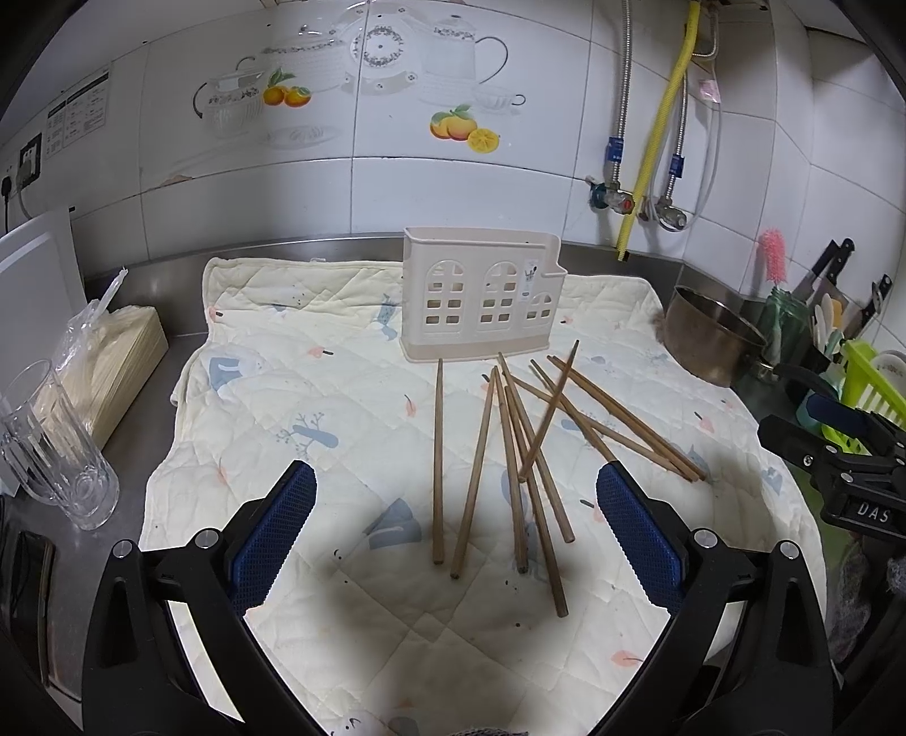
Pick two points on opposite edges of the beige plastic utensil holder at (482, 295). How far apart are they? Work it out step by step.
True size ≈ 15.5 cm
Opposite edges: (481, 358), (486, 229)
Apparent size = sqrt((486 - 481)^2 + (358 - 229)^2) = 129 px
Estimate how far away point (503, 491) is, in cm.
26.3
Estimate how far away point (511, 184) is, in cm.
45.9
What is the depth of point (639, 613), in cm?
17.0
